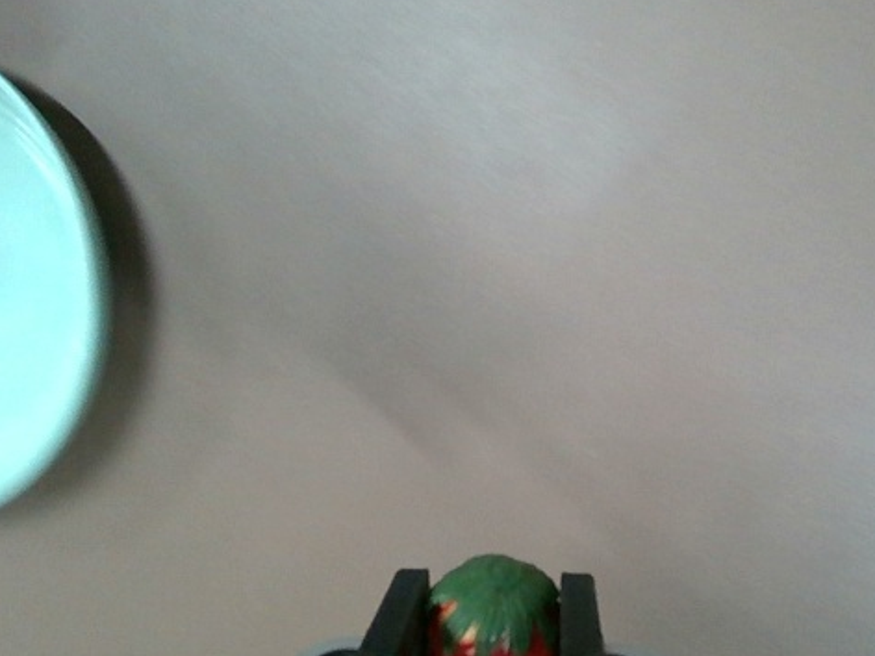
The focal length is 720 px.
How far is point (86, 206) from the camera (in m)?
0.264
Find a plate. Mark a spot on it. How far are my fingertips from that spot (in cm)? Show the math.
Where the fingertips would meet: at (492, 640), depth ~ 16.4 cm
Plate: at (4, 288), depth ~ 29.5 cm
Forward = object depth - fingertip depth = 29.5 - 16.4 = 13.1 cm
Right of the fingertips ~ -21.1 cm
Down from the fingertips ~ -9.6 cm
Distance = sqrt(forward**2 + right**2 + down**2) = sqrt(13.1**2 + (-21.1)**2 + (-9.6)**2) = 26.6 cm
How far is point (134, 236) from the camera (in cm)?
28.7
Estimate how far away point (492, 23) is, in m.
0.255
